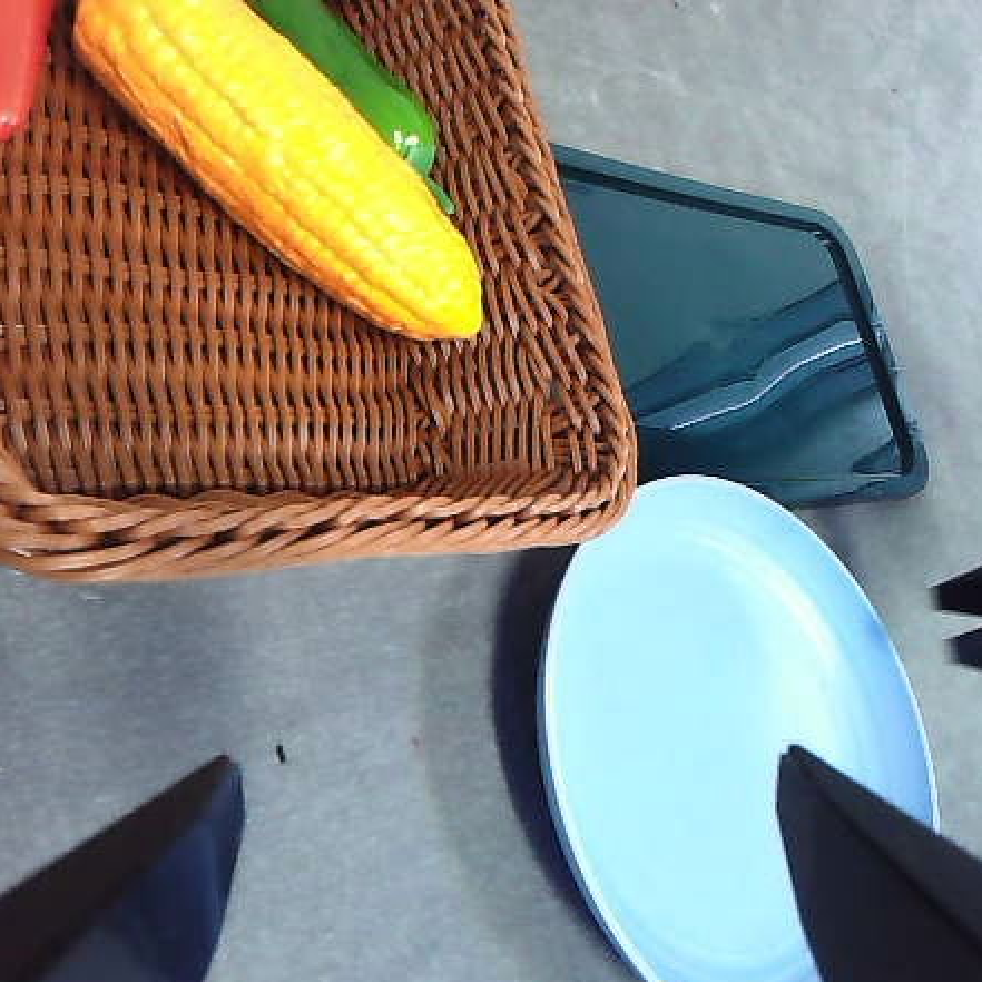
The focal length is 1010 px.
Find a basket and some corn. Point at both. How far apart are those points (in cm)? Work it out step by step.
Basket: pixel (230, 508), depth: about 22.0 cm
Corn: pixel (277, 150), depth: about 27.8 cm
Difference across the image: about 10.0 cm
Depth difference = 27.8 - 22.0 = 5.8 cm
Straight-line distance = sqrt(difference across the image^2 + depth difference^2) = sqrt(10.0^2 + 5.8^2) = 11.6 cm
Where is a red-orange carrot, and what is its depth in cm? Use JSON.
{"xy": [1, 54], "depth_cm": 25.9}
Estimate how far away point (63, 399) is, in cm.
26.2
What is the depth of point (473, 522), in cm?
26.1
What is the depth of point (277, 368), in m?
0.30
